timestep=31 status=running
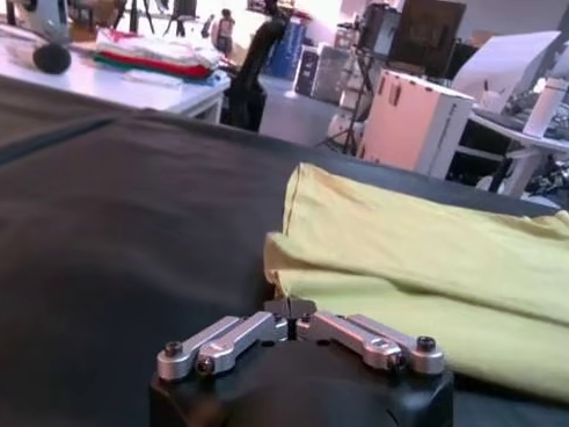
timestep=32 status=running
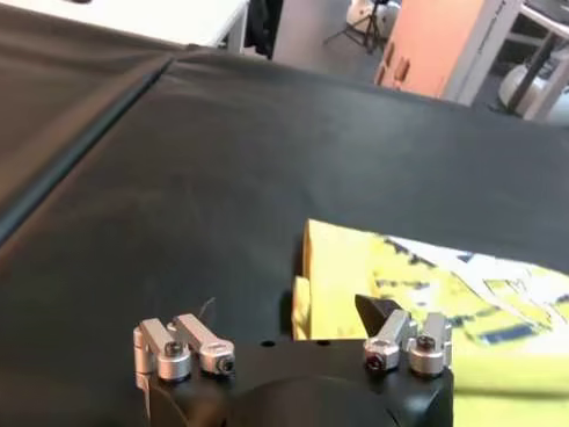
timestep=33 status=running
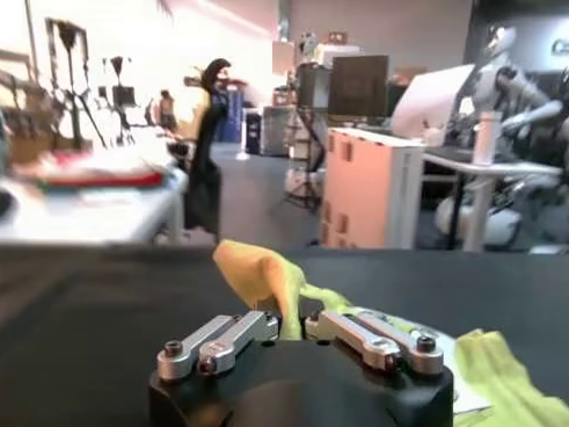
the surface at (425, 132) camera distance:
189.3 cm
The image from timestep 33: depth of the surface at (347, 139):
154.2 cm
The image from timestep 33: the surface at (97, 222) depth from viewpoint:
67.3 cm
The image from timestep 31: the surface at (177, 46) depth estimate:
93.5 cm
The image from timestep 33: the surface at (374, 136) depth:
140.0 cm
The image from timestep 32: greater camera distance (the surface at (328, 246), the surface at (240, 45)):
the surface at (240, 45)
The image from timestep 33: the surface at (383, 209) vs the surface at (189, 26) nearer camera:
the surface at (383, 209)
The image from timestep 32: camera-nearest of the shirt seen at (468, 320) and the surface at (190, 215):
the shirt seen at (468, 320)
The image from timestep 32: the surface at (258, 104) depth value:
50.2 cm
